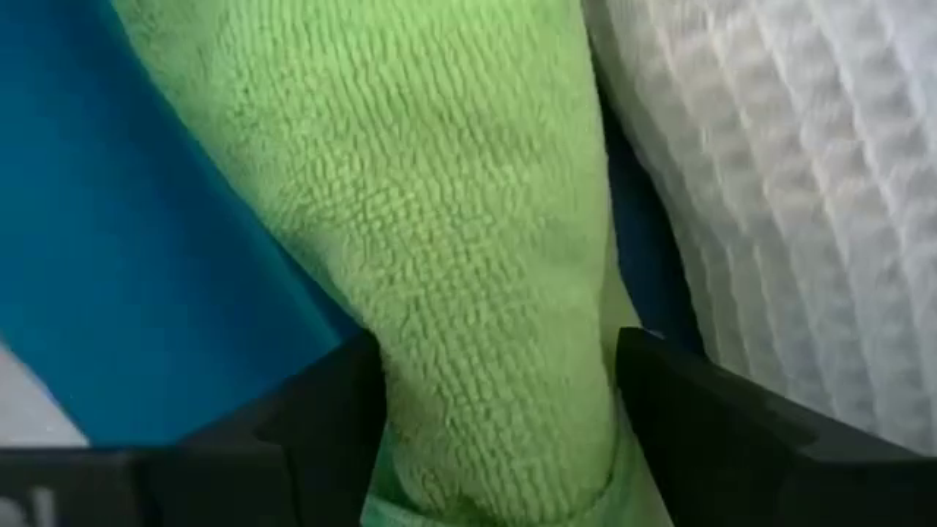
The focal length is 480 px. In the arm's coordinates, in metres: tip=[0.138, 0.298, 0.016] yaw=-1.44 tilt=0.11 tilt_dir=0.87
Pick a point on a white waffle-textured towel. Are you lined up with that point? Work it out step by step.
White waffle-textured towel: pixel (792, 191)
Going straight down, the gripper lands at: (513, 343)
Gap right in the image ≈ 0.051 m
Gap up in the image ≈ 0.037 m
Image right, in the arm's axes = (cos(yaw), sin(yaw)) = (cos(-1.44), sin(-1.44)) = (0.130, -0.991)
Image up, in the arm's axes = (-sin(yaw), cos(yaw)) = (0.991, 0.130)
Move = gap right × image right + gap up × image up = 0.051 × (0.130, -0.991) + 0.037 × (0.991, 0.130) = (0.043, -0.046) m
Target = tip + move = (0.138, 0.298) + (0.043, -0.046) = (0.181, 0.252) m
Distance to move = √(0.043² + (-0.046)²) = 0.063 m
Lined up (within 0.02 m)? 0.063 ≥ 0.02, so no
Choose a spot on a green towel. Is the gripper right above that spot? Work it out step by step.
Green towel: pixel (469, 251)
Going straight down, the gripper lands at: (513, 343)
Gap right in the image ≈ -0.009 m
Gap up in the image ≈ 0.027 m
Image right, in the arm's axes = (cos(yaw), sin(yaw)) = (cos(-1.44), sin(-1.44)) = (0.130, -0.991)
Image up, in the arm's axes = (-sin(yaw), cos(yaw)) = (0.991, 0.130)
Move = gap right × image right + gap up × image up = -0.009 × (0.130, -0.991) + 0.027 × (0.991, 0.130) = (0.026, 0.012) m
Target = tip + move = (0.138, 0.298) + (0.026, 0.012) = (0.164, 0.310) m
Distance to move = √(0.026² + 0.012²) = 0.029 m
Lined up (within 0.02 m)? 0.029 ≥ 0.02, so no
